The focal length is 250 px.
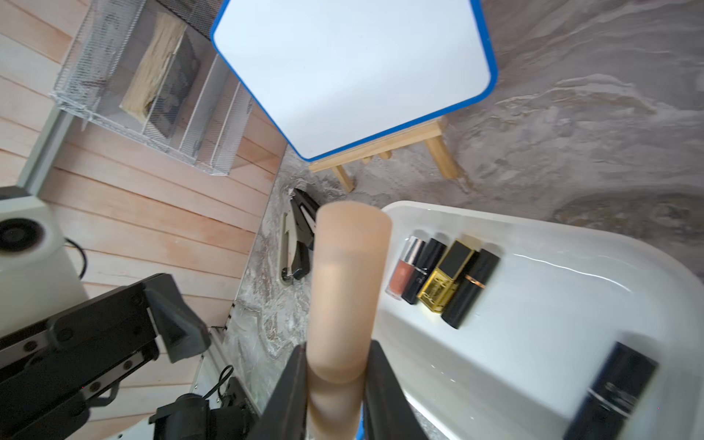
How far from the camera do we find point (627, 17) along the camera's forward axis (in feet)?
0.763

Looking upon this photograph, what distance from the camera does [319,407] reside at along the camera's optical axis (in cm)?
7.7

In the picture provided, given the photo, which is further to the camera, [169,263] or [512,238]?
[169,263]

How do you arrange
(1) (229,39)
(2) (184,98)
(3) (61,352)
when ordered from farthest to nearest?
(2) (184,98) → (1) (229,39) → (3) (61,352)

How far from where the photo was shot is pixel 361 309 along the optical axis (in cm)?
7.2

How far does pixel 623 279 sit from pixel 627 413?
83 mm

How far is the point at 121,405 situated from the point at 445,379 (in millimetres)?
781

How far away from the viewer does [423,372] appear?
0.890ft

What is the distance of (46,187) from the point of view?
0.483 m

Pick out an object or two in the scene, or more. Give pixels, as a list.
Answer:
- beige lipstick (348, 290)

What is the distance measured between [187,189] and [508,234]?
2.253 ft

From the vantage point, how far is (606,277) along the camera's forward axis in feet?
0.631

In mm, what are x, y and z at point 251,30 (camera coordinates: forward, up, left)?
(294, 208, 103)

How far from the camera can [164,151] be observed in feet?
1.860

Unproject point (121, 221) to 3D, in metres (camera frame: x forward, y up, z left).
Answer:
(0.560, -0.010, 0.494)

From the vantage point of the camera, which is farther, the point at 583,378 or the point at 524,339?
the point at 524,339

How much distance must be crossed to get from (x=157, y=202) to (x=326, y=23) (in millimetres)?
573

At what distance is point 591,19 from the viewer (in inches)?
9.97
